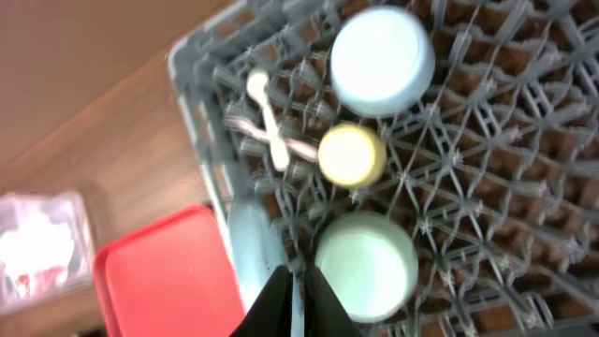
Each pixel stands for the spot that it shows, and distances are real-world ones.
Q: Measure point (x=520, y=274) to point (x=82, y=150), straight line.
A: 73.9 cm
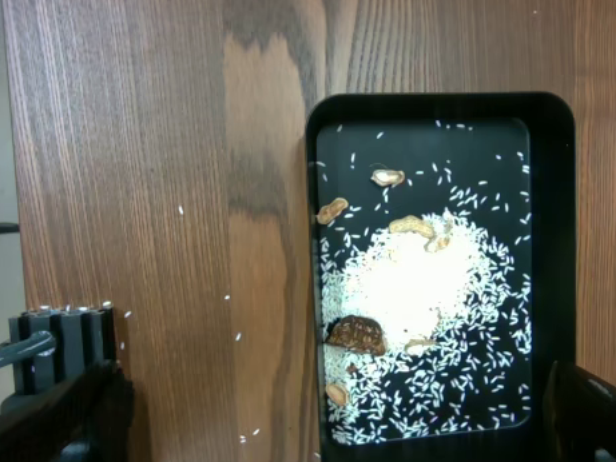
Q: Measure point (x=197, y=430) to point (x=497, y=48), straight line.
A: 37.1 cm
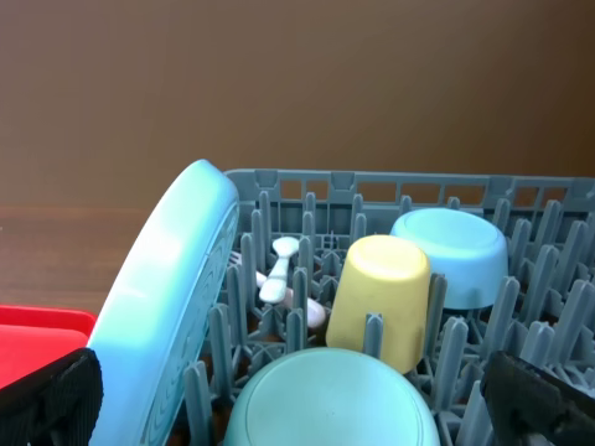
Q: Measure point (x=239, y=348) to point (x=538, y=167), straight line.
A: 51.0 cm
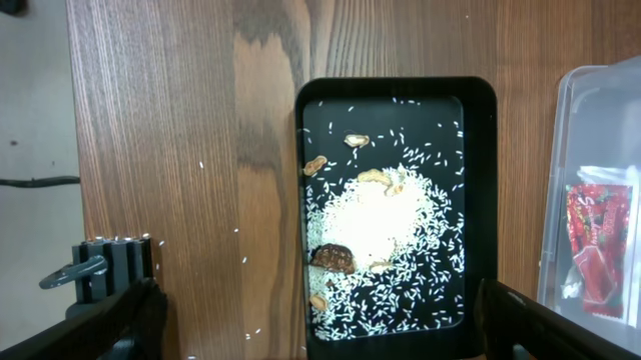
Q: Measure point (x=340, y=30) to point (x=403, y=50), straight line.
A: 6.7 cm
